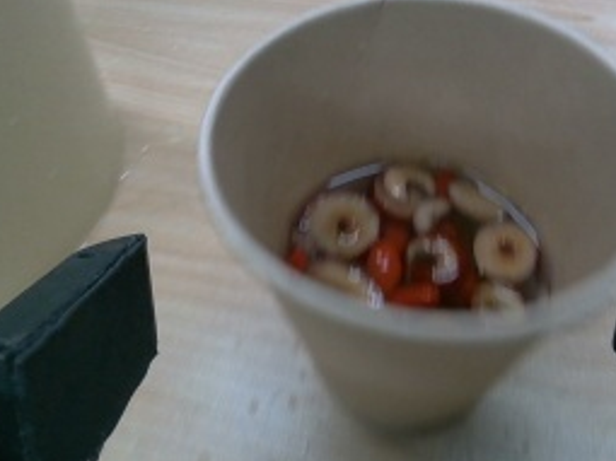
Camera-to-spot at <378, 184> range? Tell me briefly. 129 mm, roughly.
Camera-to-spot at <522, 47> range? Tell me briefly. 105 mm, roughly.
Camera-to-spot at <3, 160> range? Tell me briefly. 145 mm, roughly.
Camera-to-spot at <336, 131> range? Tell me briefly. 125 mm, roughly.
